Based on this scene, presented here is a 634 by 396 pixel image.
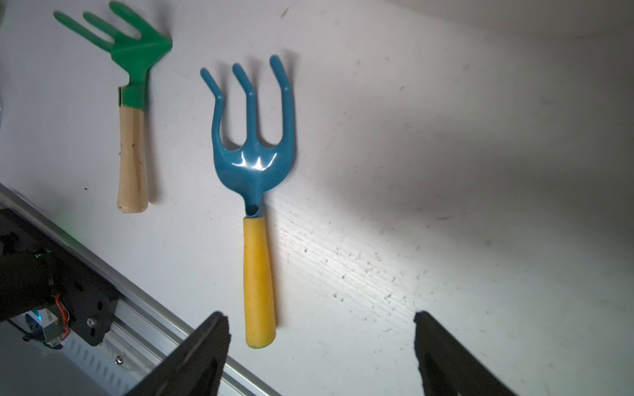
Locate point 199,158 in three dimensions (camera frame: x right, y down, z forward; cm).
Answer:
(-10.9, -3.2, 20.5)

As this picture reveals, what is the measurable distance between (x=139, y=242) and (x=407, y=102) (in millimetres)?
283

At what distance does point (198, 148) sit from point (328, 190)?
0.126 metres

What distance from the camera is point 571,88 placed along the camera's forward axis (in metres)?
0.134

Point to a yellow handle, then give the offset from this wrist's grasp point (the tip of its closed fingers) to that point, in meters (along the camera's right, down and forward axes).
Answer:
(259, 284), offset (-0.048, 0.017, 0.086)

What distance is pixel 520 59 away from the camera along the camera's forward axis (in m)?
0.139

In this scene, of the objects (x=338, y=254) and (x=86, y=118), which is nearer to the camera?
(x=338, y=254)

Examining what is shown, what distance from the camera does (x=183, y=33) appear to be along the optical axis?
19.5 cm

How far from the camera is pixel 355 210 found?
17.5cm

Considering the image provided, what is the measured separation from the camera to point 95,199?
24.4 cm

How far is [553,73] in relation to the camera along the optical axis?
0.445 feet

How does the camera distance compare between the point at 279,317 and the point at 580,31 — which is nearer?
the point at 580,31

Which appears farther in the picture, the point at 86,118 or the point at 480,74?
the point at 86,118

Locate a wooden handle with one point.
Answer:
[132, 113]

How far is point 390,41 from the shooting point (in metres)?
0.155

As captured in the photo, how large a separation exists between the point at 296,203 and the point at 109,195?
0.212m

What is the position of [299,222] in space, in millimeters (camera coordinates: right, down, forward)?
(-15, 21, 187)

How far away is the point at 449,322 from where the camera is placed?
166mm

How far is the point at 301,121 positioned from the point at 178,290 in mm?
202
